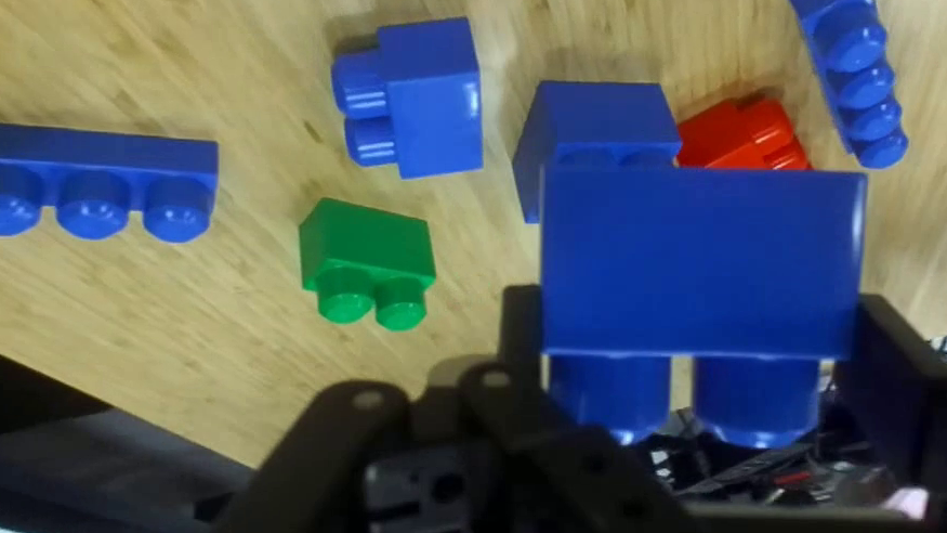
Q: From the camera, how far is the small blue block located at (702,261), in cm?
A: It's 14.8 centimetres away.
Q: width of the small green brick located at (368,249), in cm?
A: About 6.8 centimetres.
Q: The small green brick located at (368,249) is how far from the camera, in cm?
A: The camera is 40.1 centimetres from the small green brick located at (368,249).
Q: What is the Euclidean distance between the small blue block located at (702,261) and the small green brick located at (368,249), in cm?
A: About 28.1 centimetres apart.
